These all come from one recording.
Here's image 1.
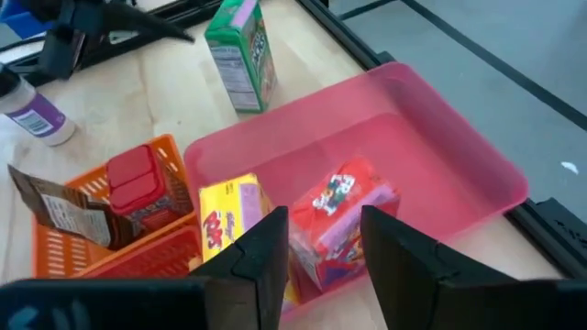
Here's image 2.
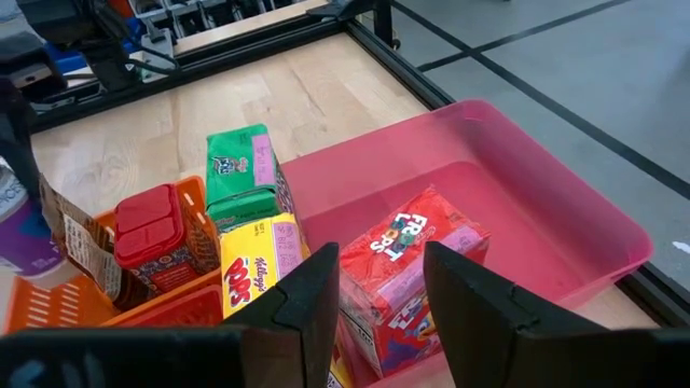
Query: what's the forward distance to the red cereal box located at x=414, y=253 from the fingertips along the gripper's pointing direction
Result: 40mm
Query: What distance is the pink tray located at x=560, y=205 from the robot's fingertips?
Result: 220mm
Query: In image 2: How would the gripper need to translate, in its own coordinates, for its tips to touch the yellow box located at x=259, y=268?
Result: left 50mm, down 29mm, forward 39mm
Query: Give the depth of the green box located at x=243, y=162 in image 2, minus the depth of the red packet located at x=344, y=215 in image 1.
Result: 46mm
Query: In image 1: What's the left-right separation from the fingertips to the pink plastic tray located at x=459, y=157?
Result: right 151mm
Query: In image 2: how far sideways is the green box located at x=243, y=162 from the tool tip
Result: left 76mm
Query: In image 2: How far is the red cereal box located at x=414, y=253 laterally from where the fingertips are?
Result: right 19mm
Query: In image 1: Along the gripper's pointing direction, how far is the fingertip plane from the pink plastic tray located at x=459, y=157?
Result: 183mm
